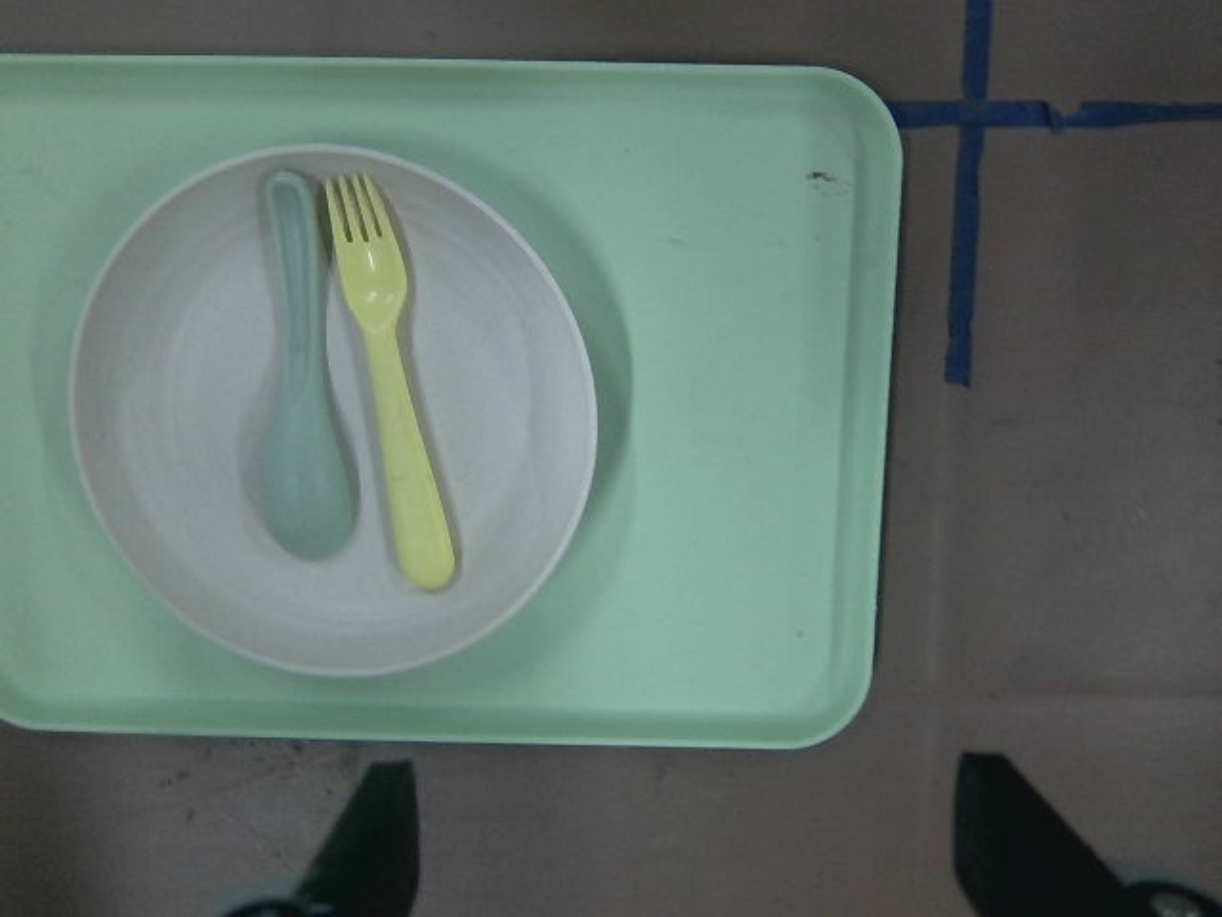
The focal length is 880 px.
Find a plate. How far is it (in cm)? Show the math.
Position in the image: (176, 352)
Edge pixels: (184, 186), (483, 634)
Apparent size = sqrt((483 - 184)**2 + (634 - 186)**2) = 539 px
Real size ~ 20.0 cm
Distance = focal length * real size / apparent size = 880 * 20.0 / 539 = 32.7 cm
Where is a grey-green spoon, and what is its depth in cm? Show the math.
Position in the image: (308, 482)
Edge pixels: (308, 180), (308, 558)
Apparent size = 558 - 180 = 378 px
Real size ~ 15.0 cm
Distance = focal length * real size / apparent size = 880 * 15.0 / 378 = 34.9 cm
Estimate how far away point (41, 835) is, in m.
0.385
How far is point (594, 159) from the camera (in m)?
0.341
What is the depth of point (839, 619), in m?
0.368
